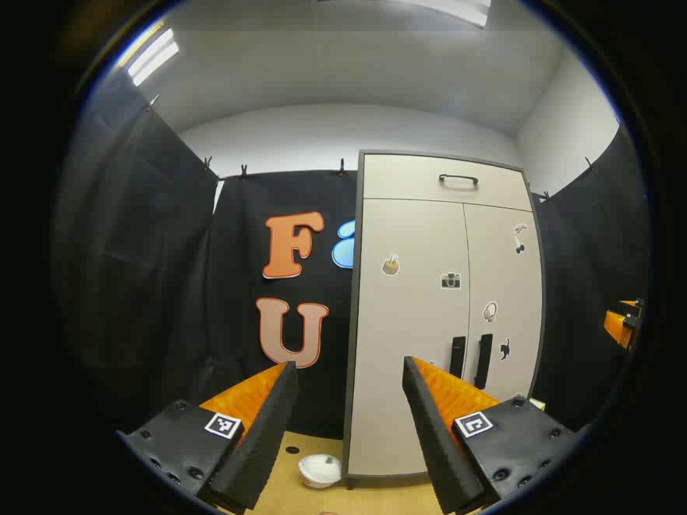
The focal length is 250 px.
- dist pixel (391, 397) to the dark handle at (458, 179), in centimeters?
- About 58.6 cm.
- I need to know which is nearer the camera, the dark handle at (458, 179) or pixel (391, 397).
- Pixel (391, 397).
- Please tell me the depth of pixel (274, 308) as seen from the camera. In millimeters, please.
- About 1034 mm.
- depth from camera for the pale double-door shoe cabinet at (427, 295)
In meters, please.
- About 0.473 m.
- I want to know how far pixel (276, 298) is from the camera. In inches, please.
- About 41.2 in.
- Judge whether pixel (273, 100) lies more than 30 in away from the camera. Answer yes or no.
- Yes.
